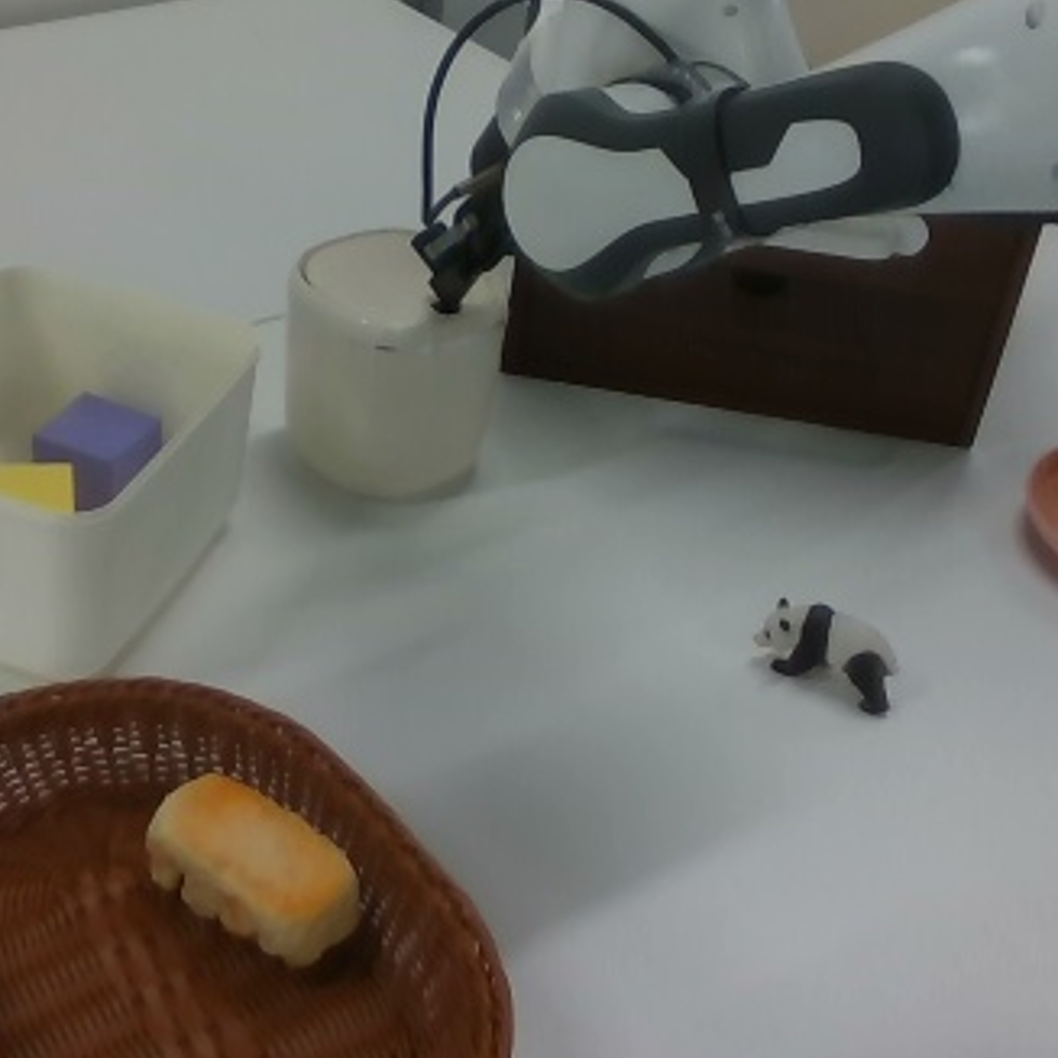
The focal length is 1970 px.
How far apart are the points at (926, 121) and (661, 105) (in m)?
0.17
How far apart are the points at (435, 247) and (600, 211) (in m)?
0.25
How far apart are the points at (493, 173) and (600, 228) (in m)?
0.21
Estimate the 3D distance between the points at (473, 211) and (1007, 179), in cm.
40.7
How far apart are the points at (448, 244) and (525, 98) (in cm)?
12.2
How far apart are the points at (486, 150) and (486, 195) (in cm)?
2.6
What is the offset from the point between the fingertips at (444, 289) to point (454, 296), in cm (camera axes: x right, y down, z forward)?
0.6, 0.5, -1.6
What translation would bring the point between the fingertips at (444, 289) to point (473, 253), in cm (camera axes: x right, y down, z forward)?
1.6, -1.6, -6.5
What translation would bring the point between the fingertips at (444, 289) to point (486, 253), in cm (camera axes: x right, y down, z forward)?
2.3, -1.5, -7.6
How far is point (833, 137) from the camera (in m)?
0.81
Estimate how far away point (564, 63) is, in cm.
102.9
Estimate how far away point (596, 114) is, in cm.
91.7
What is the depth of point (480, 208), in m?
1.14
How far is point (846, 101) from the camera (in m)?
0.81
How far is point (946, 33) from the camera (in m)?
0.79
